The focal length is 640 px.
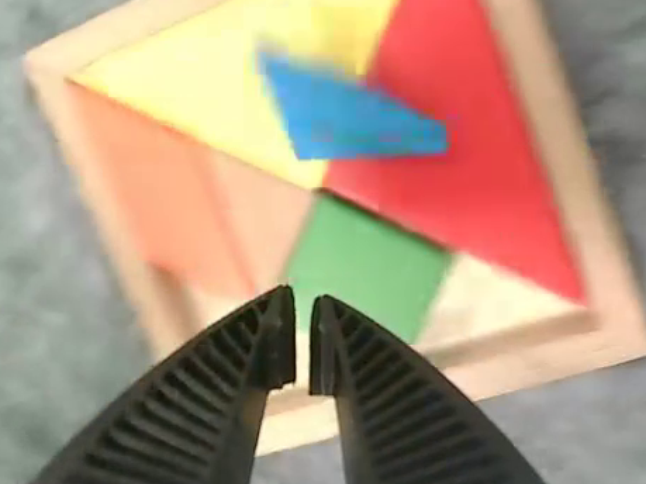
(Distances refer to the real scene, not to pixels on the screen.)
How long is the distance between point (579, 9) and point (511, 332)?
0.077 meters

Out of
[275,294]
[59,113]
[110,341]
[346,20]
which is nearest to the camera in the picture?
[275,294]

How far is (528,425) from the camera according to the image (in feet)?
0.556

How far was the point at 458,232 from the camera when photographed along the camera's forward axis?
0.151m

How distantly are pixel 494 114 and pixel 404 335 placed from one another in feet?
0.192

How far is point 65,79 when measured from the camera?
16.9 centimetres

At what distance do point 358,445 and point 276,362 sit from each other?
27 mm

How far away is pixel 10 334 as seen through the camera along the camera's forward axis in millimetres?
204

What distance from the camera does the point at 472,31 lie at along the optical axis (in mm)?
140

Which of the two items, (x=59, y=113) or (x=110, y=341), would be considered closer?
(x=59, y=113)

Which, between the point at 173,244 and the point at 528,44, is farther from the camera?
the point at 173,244

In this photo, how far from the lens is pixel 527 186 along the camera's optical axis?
14.5cm

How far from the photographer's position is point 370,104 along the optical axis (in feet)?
0.473

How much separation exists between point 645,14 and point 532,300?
70 millimetres

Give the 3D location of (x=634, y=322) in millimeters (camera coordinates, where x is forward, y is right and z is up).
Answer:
(148, 71, -18)

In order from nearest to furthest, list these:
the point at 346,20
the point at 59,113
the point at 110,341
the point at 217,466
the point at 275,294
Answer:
the point at 217,466
the point at 275,294
the point at 346,20
the point at 59,113
the point at 110,341

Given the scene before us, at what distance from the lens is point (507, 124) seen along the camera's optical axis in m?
0.142

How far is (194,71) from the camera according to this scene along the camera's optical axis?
6.25 inches

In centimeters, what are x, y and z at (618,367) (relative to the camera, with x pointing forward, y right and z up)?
(16.0, 7.3, -3.1)

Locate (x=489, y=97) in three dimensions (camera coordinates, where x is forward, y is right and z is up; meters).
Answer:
(0.142, 0.037, 0.032)

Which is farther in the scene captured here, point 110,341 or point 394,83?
point 110,341

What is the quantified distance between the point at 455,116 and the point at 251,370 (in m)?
0.076

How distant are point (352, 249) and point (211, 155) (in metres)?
0.043
